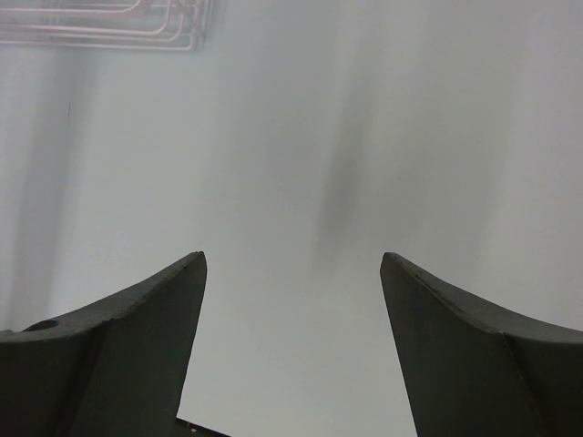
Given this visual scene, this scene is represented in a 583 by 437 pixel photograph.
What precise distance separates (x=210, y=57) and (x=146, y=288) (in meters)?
0.318

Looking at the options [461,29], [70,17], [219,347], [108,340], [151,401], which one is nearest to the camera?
[108,340]

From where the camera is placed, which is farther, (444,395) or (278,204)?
(278,204)

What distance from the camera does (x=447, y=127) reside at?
0.305 meters

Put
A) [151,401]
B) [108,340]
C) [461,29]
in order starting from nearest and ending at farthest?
[108,340], [151,401], [461,29]

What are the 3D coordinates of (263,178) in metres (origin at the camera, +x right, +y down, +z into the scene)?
(-0.031, -0.041, 0.347)

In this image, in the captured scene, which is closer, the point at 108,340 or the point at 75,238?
the point at 108,340

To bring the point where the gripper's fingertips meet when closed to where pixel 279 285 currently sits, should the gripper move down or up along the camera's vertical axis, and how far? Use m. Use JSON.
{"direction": "down", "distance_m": 0.045}

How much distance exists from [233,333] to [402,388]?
0.167 metres

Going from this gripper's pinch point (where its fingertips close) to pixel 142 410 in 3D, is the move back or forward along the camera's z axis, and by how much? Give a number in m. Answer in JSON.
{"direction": "back", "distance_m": 0.059}

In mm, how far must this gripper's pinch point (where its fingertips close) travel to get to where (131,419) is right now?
81

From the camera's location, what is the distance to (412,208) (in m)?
0.313

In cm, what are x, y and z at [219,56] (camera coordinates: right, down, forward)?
(-7.6, -16.5, 35.7)

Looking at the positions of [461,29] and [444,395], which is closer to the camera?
[444,395]

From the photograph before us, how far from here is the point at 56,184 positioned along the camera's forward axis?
0.410m

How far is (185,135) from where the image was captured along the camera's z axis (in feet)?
1.204

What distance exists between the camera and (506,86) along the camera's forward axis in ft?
0.963

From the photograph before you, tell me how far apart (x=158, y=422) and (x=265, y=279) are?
0.247 metres

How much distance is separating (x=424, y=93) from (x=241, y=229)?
0.209m

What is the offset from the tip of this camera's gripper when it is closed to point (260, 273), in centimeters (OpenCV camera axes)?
(-3.3, 3.5, 19.9)

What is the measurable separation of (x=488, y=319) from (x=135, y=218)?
0.374m

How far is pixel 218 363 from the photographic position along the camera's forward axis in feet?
1.187

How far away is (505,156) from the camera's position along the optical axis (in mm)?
295

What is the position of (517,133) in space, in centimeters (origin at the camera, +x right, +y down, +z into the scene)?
(18.4, -7.3, 29.2)

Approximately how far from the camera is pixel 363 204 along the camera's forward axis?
324mm

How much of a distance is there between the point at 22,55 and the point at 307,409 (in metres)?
0.511

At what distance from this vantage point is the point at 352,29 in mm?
324
